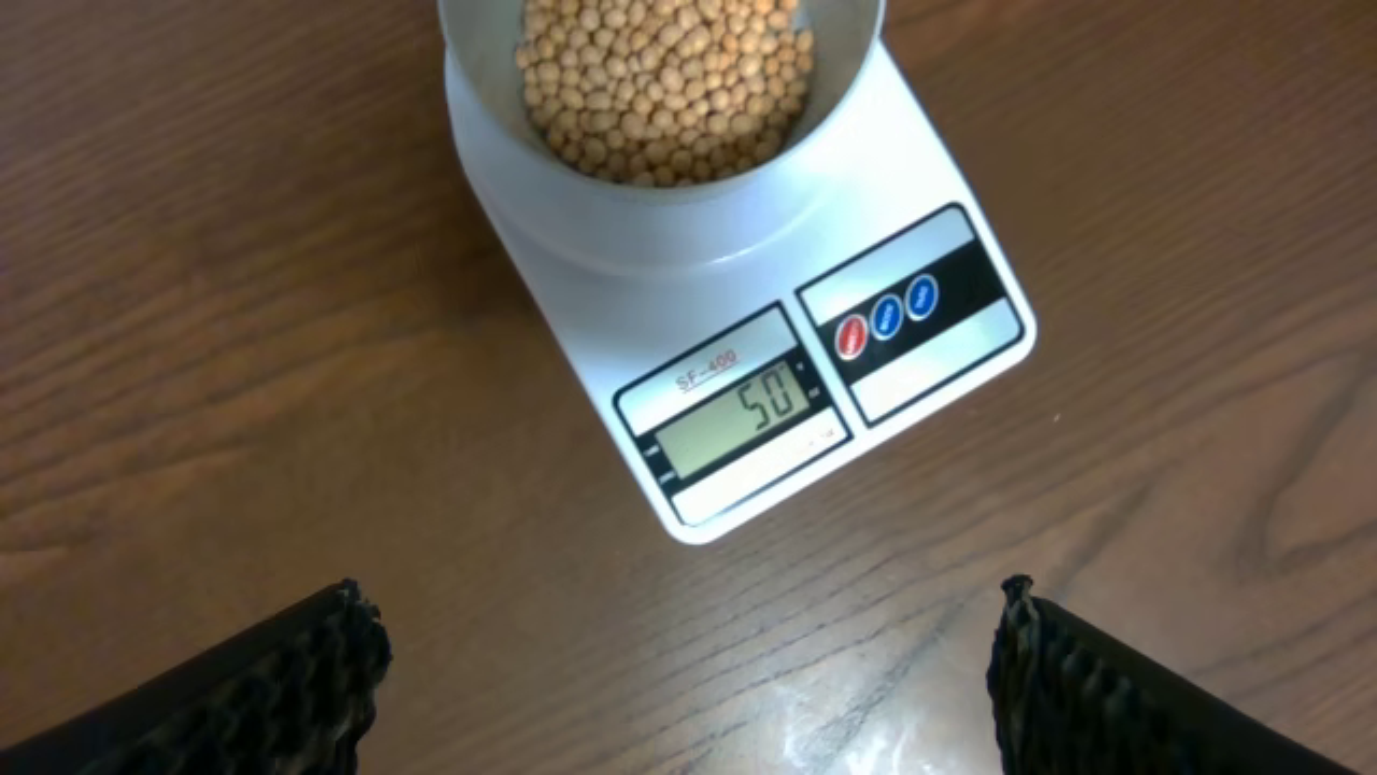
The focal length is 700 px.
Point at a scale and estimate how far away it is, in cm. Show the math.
Position in the image: (786, 304)
Endpoints: (547, 317), (920, 108)
Size in the image = sqrt((920 - 547)^2 + (317 - 108)^2) = 428 px
Real size: about 15.1 cm
Distance from the camera = focal length * real size / size in the image = 700 * 15.1 / 428 = 24.7 cm
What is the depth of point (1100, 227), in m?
0.268
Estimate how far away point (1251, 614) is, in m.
0.259
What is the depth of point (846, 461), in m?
0.247
